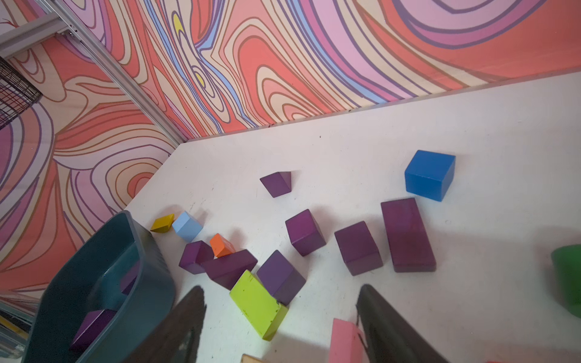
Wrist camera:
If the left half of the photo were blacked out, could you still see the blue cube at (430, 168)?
yes
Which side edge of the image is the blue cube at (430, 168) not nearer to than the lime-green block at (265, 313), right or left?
left
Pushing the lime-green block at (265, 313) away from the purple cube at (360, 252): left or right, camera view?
left
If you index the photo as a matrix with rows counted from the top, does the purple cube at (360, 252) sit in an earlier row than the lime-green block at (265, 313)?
yes
